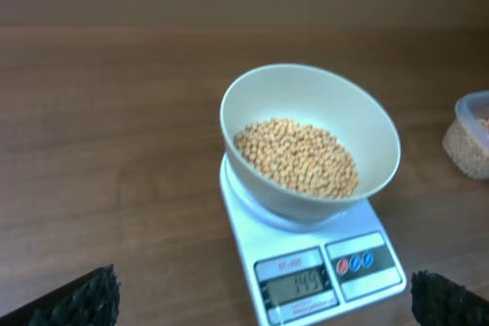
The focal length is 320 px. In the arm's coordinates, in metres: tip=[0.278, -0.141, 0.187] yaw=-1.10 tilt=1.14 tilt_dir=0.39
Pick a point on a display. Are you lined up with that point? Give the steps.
Display: at (299, 285)
Spot straight below the gripper: below the image
Offset right in the image ≈ 0.057 m
Offset up in the image ≈ 0.068 m
Image right, in the arm's axes = (cos(yaw), sin(yaw)) = (cos(-1.10), sin(-1.10)) = (0.454, -0.891)
Image up, in the arm's axes = (-sin(yaw), cos(yaw)) = (0.891, 0.454)
Move = offset right * image right + offset up * image up = 0.057 * (0.454, -0.891) + 0.068 * (0.891, 0.454) = (0.086, -0.020) m
Goal = tip + move = (0.278, -0.141) + (0.086, -0.020) = (0.364, -0.161) m
Distance to move = sqrt(0.086^2 + (-0.020)^2) = 0.088 m
Lined up (within 0.02 m)? 0.088 >= 0.02, so no
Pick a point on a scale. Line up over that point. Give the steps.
Scale: at (323, 268)
Spot straight below the gripper: below the image
Offset right in the image ≈ 0.081 m
Offset up in the image ≈ 0.084 m
Image right, in the arm's axes = (cos(yaw), sin(yaw)) = (cos(-1.10), sin(-1.10)) = (0.454, -0.891)
Image up, in the arm's axes = (-sin(yaw), cos(yaw)) = (0.891, 0.454)
Move = offset right * image right + offset up * image up = 0.081 * (0.454, -0.891) + 0.084 * (0.891, 0.454) = (0.112, -0.034) m
Goal = tip + move = (0.278, -0.141) + (0.112, -0.034) = (0.390, -0.175) m
Distance to move = sqrt(0.112^2 + (-0.034)^2) = 0.117 m
Lined up already (within 0.02 m)? 0.117 >= 0.02, so no
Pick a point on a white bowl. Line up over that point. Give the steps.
White bowl: at (295, 91)
Spot straight below the gripper: below the image
Offset right in the image ≈ 0.045 m
Offset up in the image ≈ 0.258 m
Image right, in the arm's axes = (cos(yaw), sin(yaw)) = (cos(-1.10), sin(-1.10)) = (0.454, -0.891)
Image up, in the arm's axes = (-sin(yaw), cos(yaw)) = (0.891, 0.454)
Move = offset right * image right + offset up * image up = 0.045 * (0.454, -0.891) + 0.258 * (0.891, 0.454) = (0.250, 0.077) m
Goal = tip + move = (0.278, -0.141) + (0.250, 0.077) = (0.528, -0.064) m
Distance to move = sqrt(0.250^2 + 0.077^2) = 0.262 m
Lined up already (within 0.02 m)? 0.262 >= 0.02, so no
